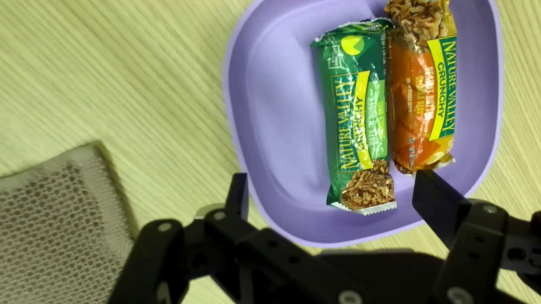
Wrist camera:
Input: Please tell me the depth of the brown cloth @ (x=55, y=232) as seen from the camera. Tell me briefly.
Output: 21.9 centimetres from the camera.
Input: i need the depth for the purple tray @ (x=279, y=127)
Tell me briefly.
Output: About 22.3 centimetres from the camera.
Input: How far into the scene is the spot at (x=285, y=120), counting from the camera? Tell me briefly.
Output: I'd estimate 22.2 centimetres.
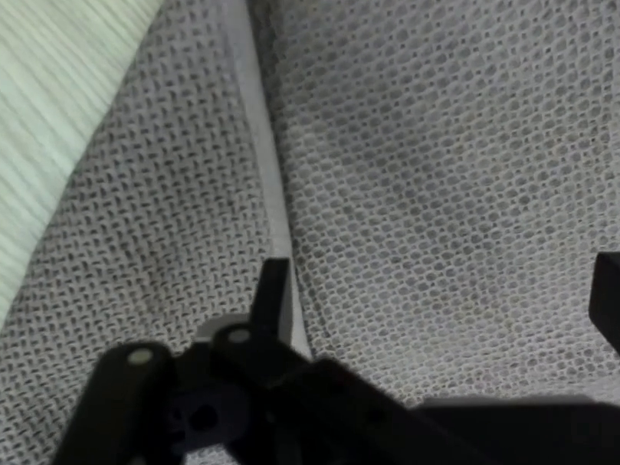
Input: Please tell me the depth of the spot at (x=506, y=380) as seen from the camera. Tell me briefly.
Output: 26.0 centimetres from the camera.
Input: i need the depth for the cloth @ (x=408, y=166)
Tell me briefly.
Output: About 21.0 centimetres from the camera.
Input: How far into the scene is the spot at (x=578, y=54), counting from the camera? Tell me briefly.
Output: I'd estimate 19.0 centimetres.
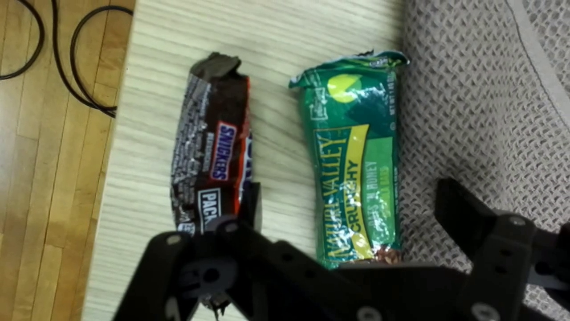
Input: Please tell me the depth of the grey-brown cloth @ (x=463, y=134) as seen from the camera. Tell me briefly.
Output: 15.2 centimetres from the camera.
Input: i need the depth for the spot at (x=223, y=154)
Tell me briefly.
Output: About 14.6 centimetres from the camera.
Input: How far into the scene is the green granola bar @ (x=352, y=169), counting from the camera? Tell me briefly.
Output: I'd estimate 15.0 centimetres.
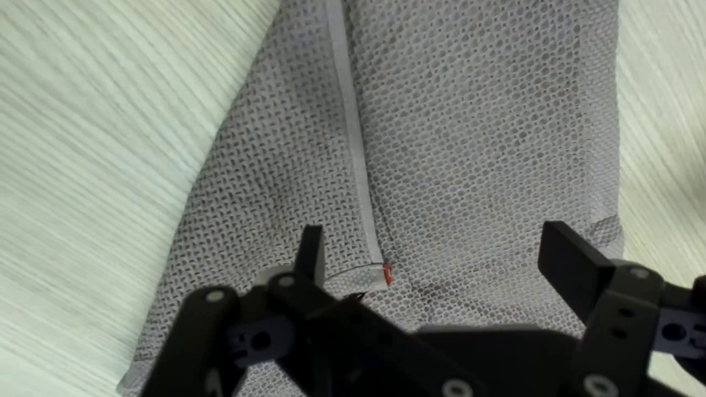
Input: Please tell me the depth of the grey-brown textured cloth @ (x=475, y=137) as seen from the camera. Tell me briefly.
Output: 23.2 centimetres from the camera.
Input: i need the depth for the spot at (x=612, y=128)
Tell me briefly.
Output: About 23.6 centimetres from the camera.
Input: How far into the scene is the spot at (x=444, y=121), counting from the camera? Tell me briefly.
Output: I'd estimate 22.5 centimetres.
